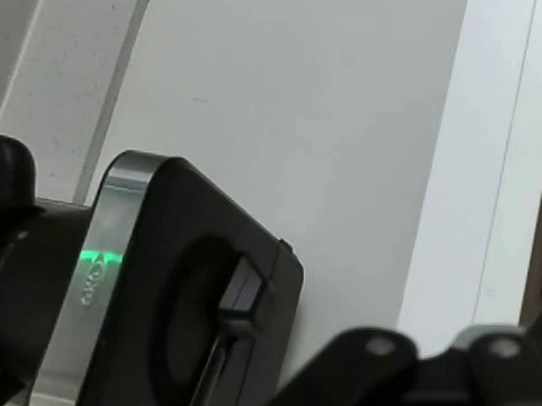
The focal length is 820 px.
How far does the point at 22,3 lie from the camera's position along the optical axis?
2.784 ft

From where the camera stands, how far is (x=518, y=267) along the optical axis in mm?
327

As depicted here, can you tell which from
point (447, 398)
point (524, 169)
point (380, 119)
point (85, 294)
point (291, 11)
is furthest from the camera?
point (291, 11)

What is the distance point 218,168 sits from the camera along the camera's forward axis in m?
0.78

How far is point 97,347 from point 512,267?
8.85 inches

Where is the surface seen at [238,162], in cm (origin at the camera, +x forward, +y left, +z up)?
(77.6, 2.7, 3.7)

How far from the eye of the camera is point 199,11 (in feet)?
2.73

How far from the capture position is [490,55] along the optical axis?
14.02 inches

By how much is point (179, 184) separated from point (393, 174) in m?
0.29

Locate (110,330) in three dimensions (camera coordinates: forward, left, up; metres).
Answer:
(0.449, 0.081, -0.067)

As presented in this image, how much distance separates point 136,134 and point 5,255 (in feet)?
1.03

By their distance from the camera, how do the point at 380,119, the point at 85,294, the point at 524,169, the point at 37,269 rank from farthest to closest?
the point at 380,119, the point at 37,269, the point at 85,294, the point at 524,169

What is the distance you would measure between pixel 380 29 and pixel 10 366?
1.433ft

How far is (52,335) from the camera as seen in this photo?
0.45 meters

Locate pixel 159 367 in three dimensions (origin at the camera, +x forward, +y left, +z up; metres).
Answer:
(0.491, 0.062, -0.095)

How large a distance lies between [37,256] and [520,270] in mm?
297

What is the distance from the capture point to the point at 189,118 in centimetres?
80.4

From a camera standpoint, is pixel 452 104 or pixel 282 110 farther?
pixel 282 110

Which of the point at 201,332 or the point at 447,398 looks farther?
the point at 201,332

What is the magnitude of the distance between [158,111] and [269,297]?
0.31 meters

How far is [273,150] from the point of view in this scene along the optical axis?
76.8cm

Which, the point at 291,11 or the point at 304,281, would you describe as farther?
the point at 291,11

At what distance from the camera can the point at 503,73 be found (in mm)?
352
